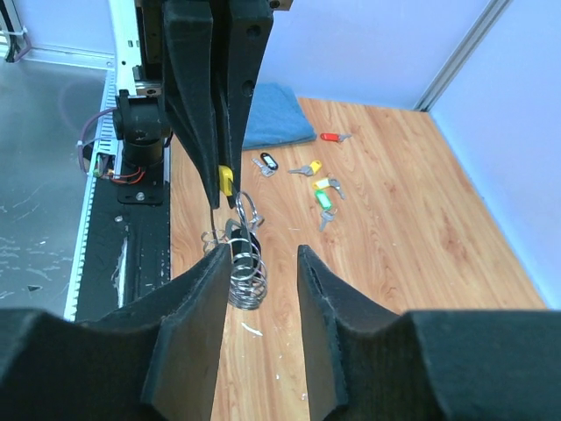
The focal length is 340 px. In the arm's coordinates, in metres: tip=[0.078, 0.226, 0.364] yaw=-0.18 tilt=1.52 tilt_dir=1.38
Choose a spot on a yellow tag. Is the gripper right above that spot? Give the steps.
Yellow tag: at (224, 173)
Going straight down, the gripper lands at: (236, 302)
Gap right in the picture ≈ -0.019 m
Gap up in the picture ≈ 0.070 m
Picture right, in the arm's axes = (cos(yaw), sin(yaw)) = (cos(-0.18), sin(-0.18)) = (0.984, -0.179)
Picture up, in the arm's axes = (-sin(yaw), cos(yaw)) = (0.179, 0.984)
Move = gap right · picture right + gap up · picture up = -0.019 · (0.984, -0.179) + 0.070 · (0.179, 0.984) = (-0.006, 0.072) m
Target = tip + move = (0.078, 0.226) + (-0.006, 0.072) = (0.072, 0.298) m
Length of the move = √((-0.006)² + 0.072²) = 0.072 m
Lined up (within 0.02 m)? 0.072 ≥ 0.02, so no
